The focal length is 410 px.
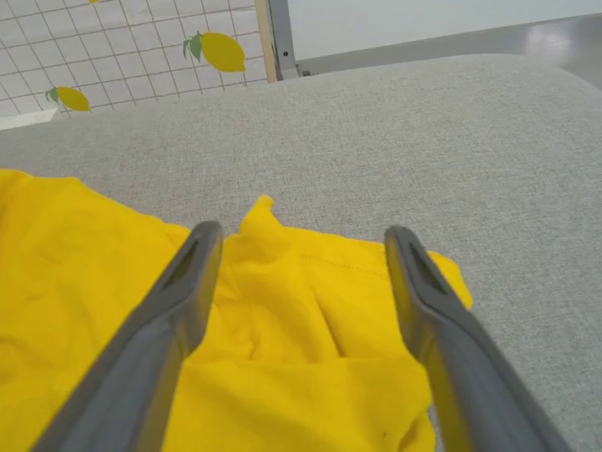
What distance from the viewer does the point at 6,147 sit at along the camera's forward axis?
0.342 m

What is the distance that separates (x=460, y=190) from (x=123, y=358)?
0.232 metres

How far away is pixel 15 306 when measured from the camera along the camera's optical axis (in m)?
0.201

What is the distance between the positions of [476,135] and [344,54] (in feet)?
2.774

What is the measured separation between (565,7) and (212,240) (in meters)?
1.309

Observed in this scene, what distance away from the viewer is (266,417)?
0.151 m

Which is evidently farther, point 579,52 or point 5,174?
point 579,52

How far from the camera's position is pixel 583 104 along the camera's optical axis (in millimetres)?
331

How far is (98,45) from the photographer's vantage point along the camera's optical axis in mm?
774

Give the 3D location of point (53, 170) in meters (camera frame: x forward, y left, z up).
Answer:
(0.303, 0.187, 0.042)

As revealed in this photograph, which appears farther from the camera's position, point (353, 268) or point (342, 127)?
point (342, 127)

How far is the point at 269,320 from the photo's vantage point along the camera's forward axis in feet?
0.612

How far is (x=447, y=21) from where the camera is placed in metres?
1.022

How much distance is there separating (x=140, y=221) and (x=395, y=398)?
157 mm

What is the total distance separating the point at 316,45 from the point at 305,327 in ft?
3.224

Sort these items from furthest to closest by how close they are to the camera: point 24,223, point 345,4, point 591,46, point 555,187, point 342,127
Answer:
point 591,46, point 345,4, point 342,127, point 555,187, point 24,223

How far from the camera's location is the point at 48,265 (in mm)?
213

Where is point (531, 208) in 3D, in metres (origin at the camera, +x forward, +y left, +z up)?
(0.247, -0.137, 0.011)

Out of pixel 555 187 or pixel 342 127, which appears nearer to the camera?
pixel 555 187

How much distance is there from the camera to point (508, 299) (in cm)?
20.4

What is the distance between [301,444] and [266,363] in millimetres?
31

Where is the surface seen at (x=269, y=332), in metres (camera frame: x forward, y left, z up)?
(0.184, 0.014, -0.047)

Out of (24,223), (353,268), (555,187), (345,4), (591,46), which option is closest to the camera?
(353,268)
